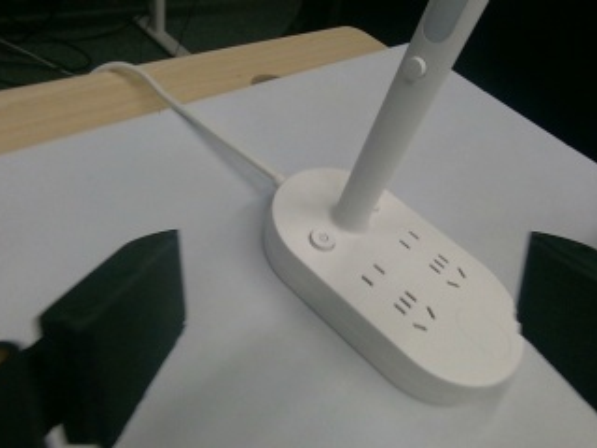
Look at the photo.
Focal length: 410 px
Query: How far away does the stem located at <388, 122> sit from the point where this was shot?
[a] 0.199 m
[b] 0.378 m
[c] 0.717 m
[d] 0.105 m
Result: a
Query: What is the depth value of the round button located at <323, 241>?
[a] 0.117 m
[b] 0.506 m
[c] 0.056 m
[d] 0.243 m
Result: d
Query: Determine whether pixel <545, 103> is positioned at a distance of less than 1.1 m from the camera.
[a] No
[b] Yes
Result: b
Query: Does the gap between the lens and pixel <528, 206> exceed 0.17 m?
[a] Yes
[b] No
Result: a
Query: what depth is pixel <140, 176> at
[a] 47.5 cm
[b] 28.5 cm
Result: b
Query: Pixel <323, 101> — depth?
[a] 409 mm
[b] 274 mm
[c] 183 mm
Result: a
